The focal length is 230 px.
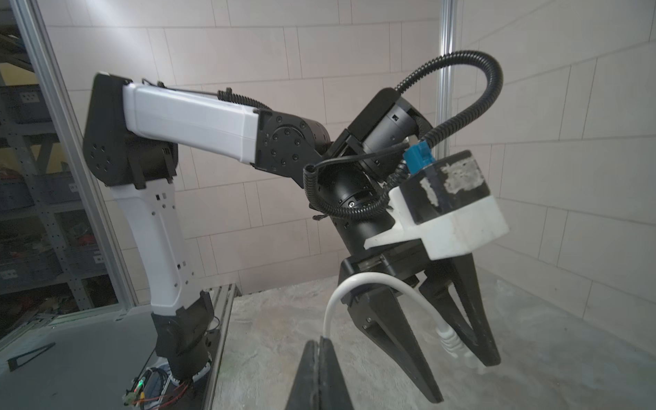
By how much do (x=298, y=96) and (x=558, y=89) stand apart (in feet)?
1.953

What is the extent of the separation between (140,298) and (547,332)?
3.381 feet

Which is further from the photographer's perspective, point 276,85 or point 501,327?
point 276,85

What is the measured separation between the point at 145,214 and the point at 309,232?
50.5 centimetres

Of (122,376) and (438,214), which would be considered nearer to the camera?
(438,214)

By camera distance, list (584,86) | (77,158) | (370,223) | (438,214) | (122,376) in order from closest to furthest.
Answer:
(438,214), (370,223), (122,376), (584,86), (77,158)

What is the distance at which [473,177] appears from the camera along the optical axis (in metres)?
0.127

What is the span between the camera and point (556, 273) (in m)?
0.527

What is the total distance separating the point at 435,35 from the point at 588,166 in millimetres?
542

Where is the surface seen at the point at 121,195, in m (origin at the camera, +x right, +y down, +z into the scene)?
(-0.277, -0.011, 0.299)

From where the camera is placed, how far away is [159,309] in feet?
1.165

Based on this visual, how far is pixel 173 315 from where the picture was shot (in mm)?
354

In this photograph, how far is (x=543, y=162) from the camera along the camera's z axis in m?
0.540

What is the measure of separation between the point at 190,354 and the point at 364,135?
0.446 meters

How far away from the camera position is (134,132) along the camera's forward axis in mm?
271

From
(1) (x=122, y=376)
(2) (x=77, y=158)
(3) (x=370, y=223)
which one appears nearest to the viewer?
(3) (x=370, y=223)

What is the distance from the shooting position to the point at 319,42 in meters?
0.696

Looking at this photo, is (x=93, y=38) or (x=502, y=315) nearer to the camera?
(x=502, y=315)

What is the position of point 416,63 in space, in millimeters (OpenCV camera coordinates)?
(278, -416, 771)

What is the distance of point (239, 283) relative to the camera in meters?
0.749

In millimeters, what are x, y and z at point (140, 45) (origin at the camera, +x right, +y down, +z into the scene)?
(-477, -377, 591)

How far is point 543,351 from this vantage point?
42.6cm

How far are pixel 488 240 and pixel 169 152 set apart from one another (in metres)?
0.395
